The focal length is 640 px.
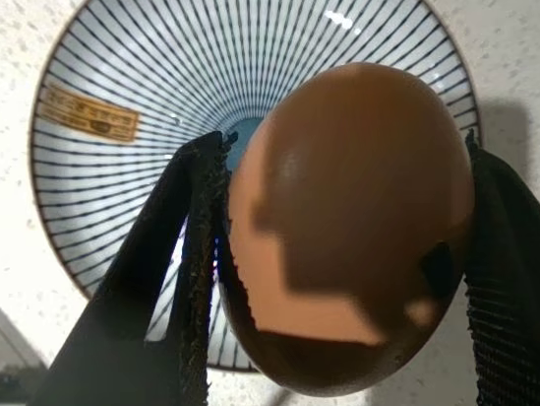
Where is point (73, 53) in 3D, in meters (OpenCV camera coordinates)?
(-0.082, -0.062, 0.265)

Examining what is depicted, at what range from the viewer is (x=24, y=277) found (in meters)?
0.281

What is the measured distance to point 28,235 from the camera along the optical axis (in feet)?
0.928

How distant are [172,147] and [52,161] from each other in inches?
1.96

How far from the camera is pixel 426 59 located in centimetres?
26.1

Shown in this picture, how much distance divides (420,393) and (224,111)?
0.490ft

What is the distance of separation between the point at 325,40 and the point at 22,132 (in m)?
0.141

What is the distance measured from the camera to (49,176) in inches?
10.27

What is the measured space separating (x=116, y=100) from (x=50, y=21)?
0.171 feet

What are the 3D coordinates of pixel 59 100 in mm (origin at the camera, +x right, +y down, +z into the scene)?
(-87, -43, 265)

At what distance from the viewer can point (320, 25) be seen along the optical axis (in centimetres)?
27.3

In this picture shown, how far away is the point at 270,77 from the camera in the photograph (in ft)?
0.915

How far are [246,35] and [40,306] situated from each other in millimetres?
148

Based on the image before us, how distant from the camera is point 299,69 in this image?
27.8 cm

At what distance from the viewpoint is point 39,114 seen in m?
0.260

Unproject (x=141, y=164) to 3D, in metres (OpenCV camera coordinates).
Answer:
(-0.055, -0.017, 0.276)

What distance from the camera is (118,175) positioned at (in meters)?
0.275
